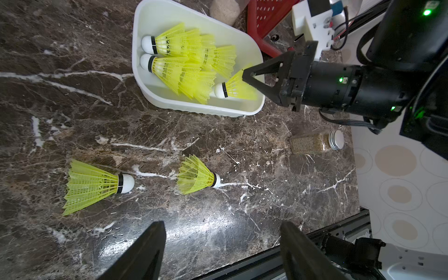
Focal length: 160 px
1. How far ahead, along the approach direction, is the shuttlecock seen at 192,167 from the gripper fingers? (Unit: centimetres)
18.6
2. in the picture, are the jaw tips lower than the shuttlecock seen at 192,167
yes
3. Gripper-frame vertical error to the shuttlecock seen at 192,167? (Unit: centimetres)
down: 9.4
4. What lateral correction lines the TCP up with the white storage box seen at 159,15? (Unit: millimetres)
left: 103
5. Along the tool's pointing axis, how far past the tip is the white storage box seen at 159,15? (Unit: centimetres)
25.9
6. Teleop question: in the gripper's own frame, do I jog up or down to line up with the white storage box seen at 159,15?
up
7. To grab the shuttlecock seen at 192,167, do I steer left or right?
left
